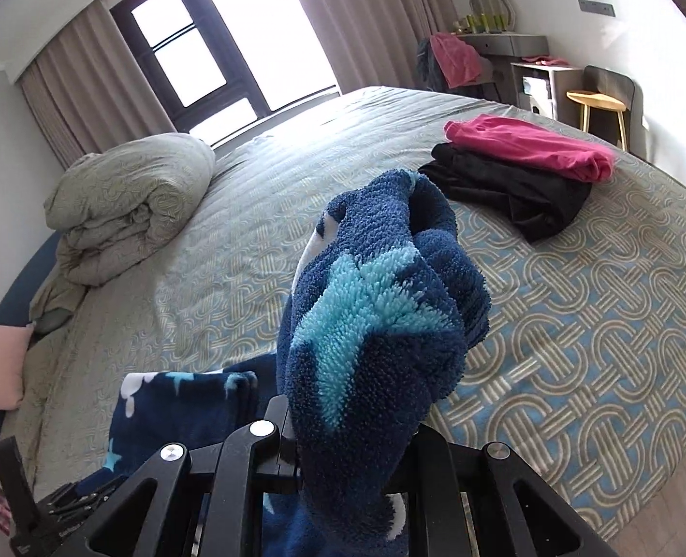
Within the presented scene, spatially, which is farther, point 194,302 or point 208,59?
point 208,59

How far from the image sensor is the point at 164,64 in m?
1.473

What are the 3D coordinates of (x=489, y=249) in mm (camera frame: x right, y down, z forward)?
(175, -35, 325)

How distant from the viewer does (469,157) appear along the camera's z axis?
16.29 inches

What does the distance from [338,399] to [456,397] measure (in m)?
0.205

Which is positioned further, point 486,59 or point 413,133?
point 486,59

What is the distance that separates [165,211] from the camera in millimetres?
720

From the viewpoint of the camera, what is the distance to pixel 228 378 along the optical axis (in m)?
0.272

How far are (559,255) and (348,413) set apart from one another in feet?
1.088

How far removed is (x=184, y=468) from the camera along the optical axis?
2.25 inches

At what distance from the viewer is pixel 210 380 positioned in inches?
11.06

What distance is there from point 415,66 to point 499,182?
203.0 cm

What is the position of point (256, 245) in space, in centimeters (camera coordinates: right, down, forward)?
(-16.1, -6.3, 54.5)

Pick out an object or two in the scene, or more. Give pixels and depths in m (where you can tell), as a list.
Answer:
- stool (597, 101)
- rolled duvet (130, 201): 0.680 m
- pants (376, 341): 0.062 m

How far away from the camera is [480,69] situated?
4.933 feet

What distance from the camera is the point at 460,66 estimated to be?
58.95 inches

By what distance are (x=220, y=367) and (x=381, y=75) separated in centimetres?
211.8

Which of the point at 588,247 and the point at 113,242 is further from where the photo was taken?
the point at 113,242
